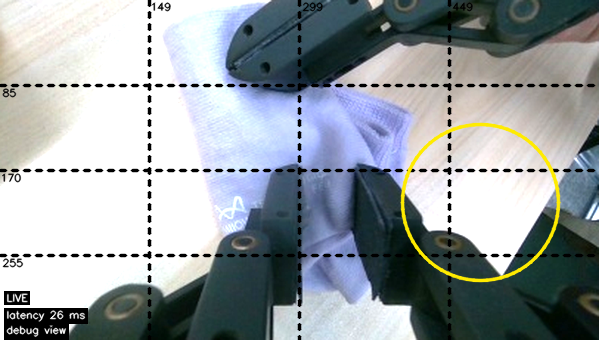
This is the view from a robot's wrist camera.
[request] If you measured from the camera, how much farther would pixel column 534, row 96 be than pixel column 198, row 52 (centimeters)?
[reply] 9.3
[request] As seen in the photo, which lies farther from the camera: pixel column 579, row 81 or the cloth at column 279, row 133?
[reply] pixel column 579, row 81
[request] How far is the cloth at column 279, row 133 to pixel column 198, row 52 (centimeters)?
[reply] 3.0
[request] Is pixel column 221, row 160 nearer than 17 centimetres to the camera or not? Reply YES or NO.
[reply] YES
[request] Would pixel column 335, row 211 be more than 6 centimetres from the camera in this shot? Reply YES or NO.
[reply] YES
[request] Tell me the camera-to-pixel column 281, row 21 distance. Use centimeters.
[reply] 8.1
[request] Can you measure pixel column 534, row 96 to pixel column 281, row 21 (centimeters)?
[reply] 16.3
